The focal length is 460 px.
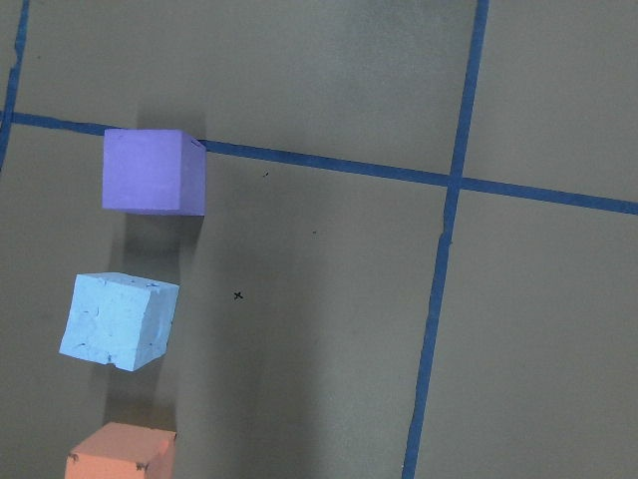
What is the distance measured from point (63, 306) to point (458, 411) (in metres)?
0.348

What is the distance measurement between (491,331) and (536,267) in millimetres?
64

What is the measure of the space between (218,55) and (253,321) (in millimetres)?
231

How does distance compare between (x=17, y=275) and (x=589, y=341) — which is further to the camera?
(x=17, y=275)

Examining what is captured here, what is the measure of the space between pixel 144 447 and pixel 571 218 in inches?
15.25

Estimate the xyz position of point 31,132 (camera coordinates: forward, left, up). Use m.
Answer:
(0.407, 0.256, 0.094)

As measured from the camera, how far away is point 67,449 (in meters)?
0.398

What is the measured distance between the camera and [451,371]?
381 mm

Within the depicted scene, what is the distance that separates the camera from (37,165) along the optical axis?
406 millimetres

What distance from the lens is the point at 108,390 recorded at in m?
0.398

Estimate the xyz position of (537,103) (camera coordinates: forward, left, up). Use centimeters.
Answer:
(38.2, -18.0, 11.2)

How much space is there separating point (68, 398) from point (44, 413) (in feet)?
0.084

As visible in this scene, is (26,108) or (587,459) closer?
(587,459)

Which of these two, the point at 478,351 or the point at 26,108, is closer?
the point at 478,351

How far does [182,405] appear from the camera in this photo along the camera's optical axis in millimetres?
393

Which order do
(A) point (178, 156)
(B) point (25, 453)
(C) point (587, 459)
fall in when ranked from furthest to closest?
(B) point (25, 453) > (C) point (587, 459) > (A) point (178, 156)

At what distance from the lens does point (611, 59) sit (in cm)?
37.9

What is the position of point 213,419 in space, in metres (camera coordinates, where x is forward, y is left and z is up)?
(0.391, 0.090, -0.154)

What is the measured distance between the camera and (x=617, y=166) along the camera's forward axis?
1.235 feet

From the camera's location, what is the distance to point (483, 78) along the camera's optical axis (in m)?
0.385

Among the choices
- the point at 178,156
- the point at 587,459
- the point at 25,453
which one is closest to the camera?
the point at 178,156

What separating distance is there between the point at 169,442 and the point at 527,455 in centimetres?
29.3

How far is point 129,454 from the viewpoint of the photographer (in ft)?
1.124
